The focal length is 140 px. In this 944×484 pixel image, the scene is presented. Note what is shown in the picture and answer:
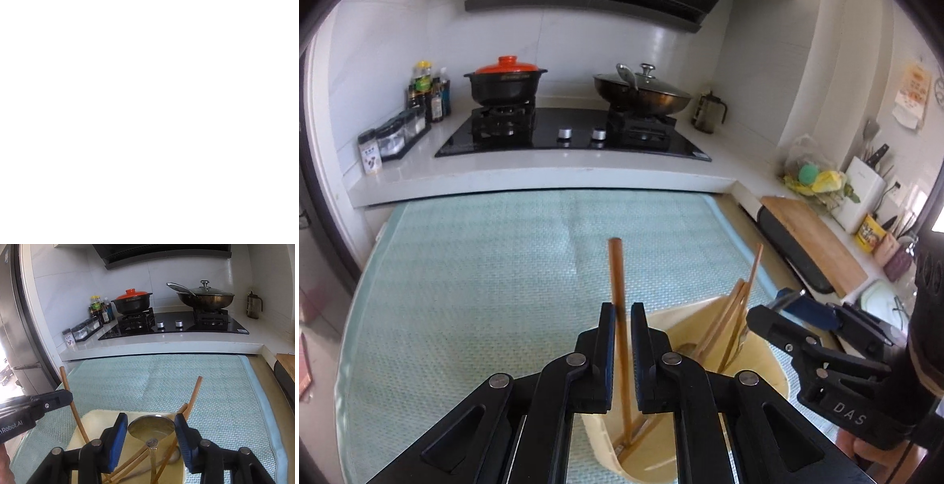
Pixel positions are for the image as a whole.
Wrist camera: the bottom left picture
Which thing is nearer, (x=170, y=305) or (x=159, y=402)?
(x=159, y=402)

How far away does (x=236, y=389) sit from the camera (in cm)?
32.9

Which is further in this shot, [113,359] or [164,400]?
[113,359]

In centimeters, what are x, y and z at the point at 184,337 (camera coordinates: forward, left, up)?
(53.0, -14.3, 10.6)

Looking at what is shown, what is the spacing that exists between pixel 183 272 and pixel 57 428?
1.100 meters

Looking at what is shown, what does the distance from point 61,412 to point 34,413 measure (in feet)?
1.188

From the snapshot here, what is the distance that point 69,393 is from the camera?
0.471ft

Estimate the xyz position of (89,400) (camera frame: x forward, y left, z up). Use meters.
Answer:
(0.403, 0.188, -0.112)

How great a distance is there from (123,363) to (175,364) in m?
0.206

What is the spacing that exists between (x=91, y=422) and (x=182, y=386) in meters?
0.273

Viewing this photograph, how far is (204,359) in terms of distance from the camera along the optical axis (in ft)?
1.555

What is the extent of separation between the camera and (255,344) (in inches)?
16.36

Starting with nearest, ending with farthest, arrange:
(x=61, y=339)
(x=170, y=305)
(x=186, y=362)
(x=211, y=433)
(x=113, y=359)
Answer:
(x=211, y=433) → (x=186, y=362) → (x=113, y=359) → (x=61, y=339) → (x=170, y=305)

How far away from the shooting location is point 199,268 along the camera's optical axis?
75.4 centimetres

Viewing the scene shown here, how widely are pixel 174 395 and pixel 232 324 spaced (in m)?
0.522

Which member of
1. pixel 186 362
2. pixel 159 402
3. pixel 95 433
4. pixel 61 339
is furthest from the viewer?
pixel 61 339

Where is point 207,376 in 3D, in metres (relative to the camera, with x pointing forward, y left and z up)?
(0.398, -0.185, -0.035)

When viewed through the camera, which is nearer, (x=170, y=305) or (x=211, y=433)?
(x=211, y=433)

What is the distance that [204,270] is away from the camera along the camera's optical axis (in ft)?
2.466

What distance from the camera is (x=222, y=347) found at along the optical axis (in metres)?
0.466

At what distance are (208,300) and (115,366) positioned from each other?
50.8 cm

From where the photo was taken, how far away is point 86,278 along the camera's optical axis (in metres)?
0.863

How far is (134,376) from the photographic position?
1.530 ft
